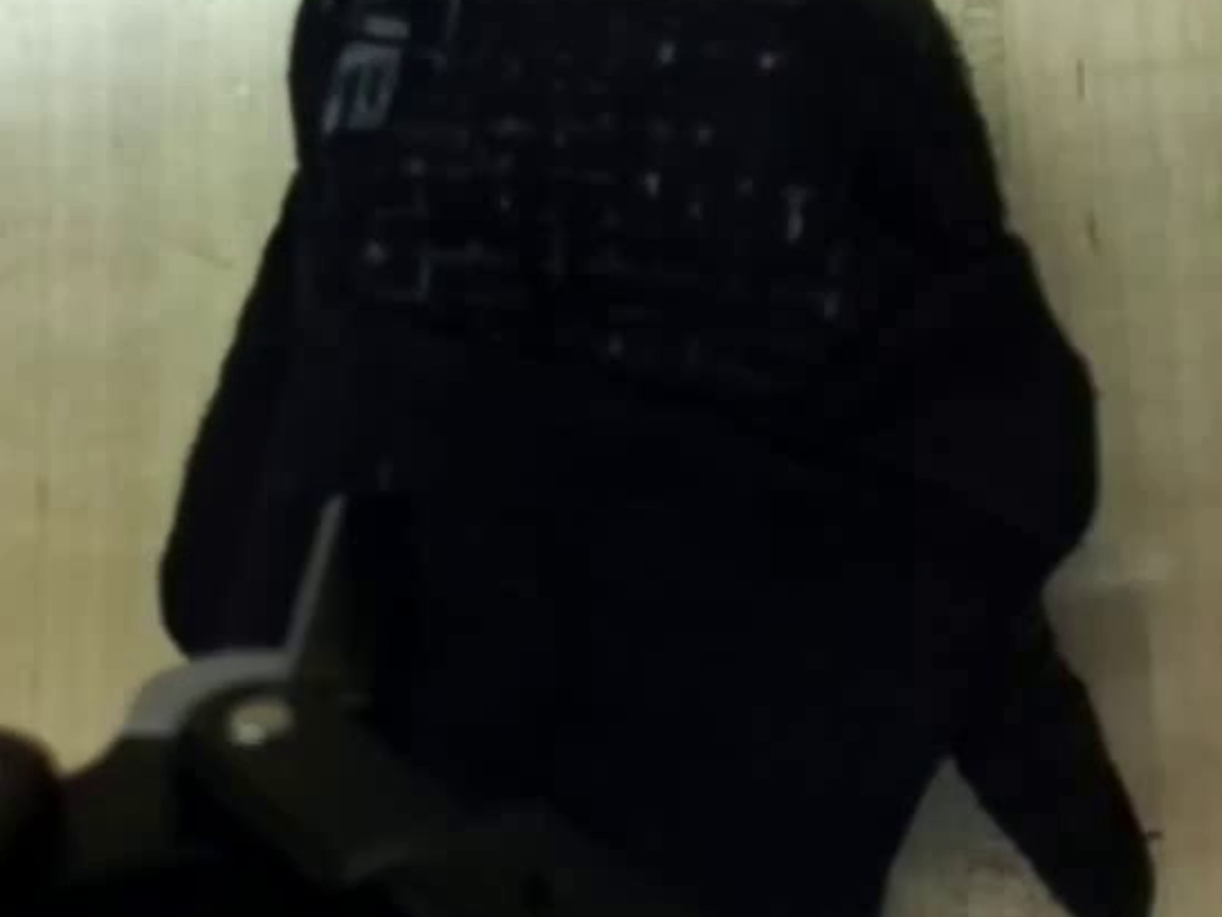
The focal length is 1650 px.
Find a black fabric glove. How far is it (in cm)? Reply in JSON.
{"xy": [650, 322], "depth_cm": 16.5}
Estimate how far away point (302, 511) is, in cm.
18.2
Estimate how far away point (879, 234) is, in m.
0.160
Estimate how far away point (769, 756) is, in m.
0.171
